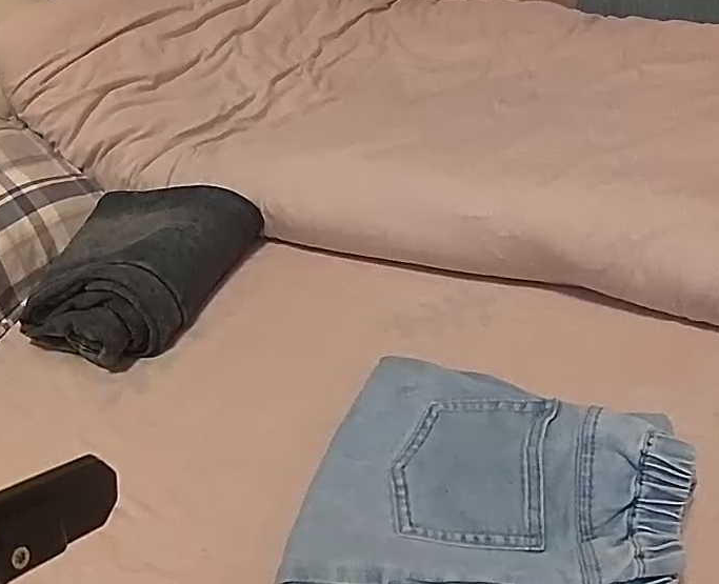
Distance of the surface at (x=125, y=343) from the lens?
~56.5 centimeters
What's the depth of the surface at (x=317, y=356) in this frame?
~52.8 centimeters
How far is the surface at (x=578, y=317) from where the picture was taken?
~50.5 centimeters
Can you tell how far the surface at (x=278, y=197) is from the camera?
~67.0 centimeters
